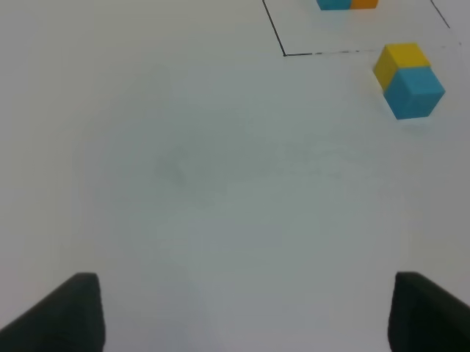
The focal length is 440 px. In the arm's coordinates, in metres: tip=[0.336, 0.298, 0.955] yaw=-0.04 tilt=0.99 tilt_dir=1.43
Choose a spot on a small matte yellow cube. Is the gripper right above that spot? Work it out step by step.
Small matte yellow cube: at (405, 55)
Where the gripper would land: below the image
Gap right in the image ≈ 0.211 m
Gap up in the image ≈ 0.338 m
Image right, in the arm's axes = (cos(yaw), sin(yaw)) = (cos(-0.04), sin(-0.04)) = (0.999, -0.040)
Image up, in the arm's axes = (-sin(yaw), cos(yaw)) = (0.040, 0.999)
Move = gap right × image right + gap up × image up = 0.211 × (0.999, -0.040) + 0.338 × (0.040, 0.999) = (0.224, 0.329) m
New position = tip + move = (0.336, 0.298) + (0.224, 0.329) = (0.560, 0.627) m
Length of the move = √(0.224² + 0.329²) = 0.398 m
Lined up (within 0.02 m)? 0.398 ≥ 0.02, so no
